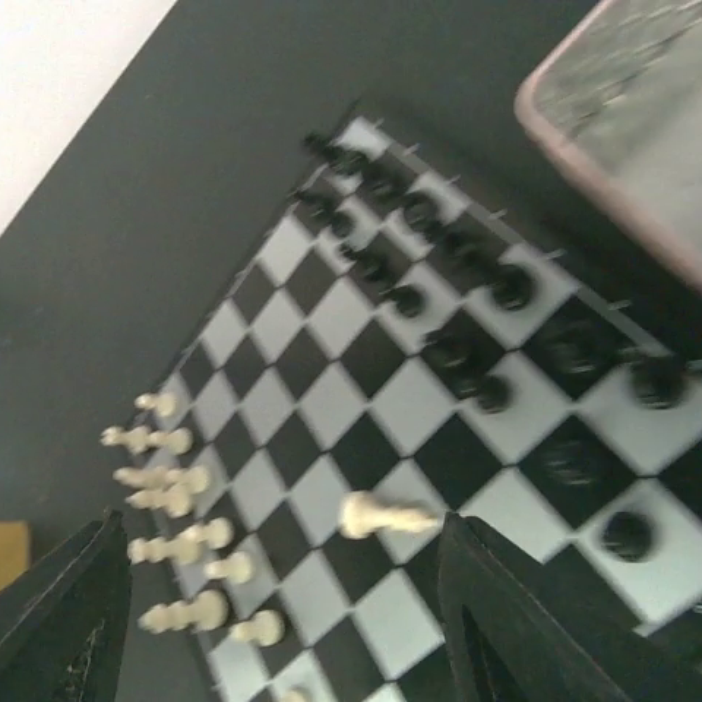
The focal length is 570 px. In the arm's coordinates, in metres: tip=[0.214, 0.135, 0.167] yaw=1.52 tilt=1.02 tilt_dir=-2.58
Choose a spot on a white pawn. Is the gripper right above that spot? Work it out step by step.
White pawn: at (265, 628)
Going straight down, the gripper lands at: (572, 543)
Error right in the picture ≈ -0.144 m
Error up in the picture ≈ -0.039 m
Picture right, in the arm's axes = (cos(yaw), sin(yaw)) = (cos(1.52), sin(1.52)) = (0.051, 0.999)
Picture up, in the arm's axes = (-sin(yaw), cos(yaw)) = (-0.999, 0.051)
Move = error right · picture right + error up · picture up = -0.144 · (0.051, 0.999) + (-0.039) · (-0.999, 0.051) = (0.032, -0.146) m
Goal = tip + move = (0.214, 0.135) + (0.032, -0.146) = (0.246, -0.011) m
Distance to move = √(0.032² + (-0.146)²) = 0.149 m
Lined up (within 0.02 m)? 0.149 ≥ 0.02, so no
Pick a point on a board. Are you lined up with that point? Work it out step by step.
Board: at (313, 395)
Going straight down, the gripper lands at: (572, 543)
Error right in the picture ≈ -0.113 m
Error up in the picture ≈ 0.071 m
Picture right, in the arm's axes = (cos(yaw), sin(yaw)) = (cos(1.52), sin(1.52)) = (0.051, 0.999)
Picture up, in the arm's axes = (-sin(yaw), cos(yaw)) = (-0.999, 0.051)
Move = error right · picture right + error up · picture up = -0.113 · (0.051, 0.999) + 0.071 · (-0.999, 0.051) = (-0.077, -0.109) m
Goal = tip + move = (0.214, 0.135) + (-0.077, -0.109) = (0.137, 0.026) m
Distance to move = √((-0.077)² + (-0.109)²) = 0.133 m
Lined up (within 0.02 m)? 0.133 ≥ 0.02, so no
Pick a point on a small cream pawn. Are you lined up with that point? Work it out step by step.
Small cream pawn: at (363, 515)
Going straight down, the gripper lands at: (572, 543)
Error right in the picture ≈ -0.076 m
Error up in the picture ≈ 0.011 m
Picture right, in the arm's axes = (cos(yaw), sin(yaw)) = (cos(1.52), sin(1.52)) = (0.051, 0.999)
Picture up, in the arm's axes = (-sin(yaw), cos(yaw)) = (-0.999, 0.051)
Move = error right · picture right + error up · picture up = -0.076 · (0.051, 0.999) + 0.011 · (-0.999, 0.051) = (-0.015, -0.075) m
Goal = tip + move = (0.214, 0.135) + (-0.015, -0.075) = (0.199, 0.060) m
Distance to move = √((-0.015)² + (-0.075)²) = 0.076 m
Lined up (within 0.02 m)? 0.076 ≥ 0.02, so no
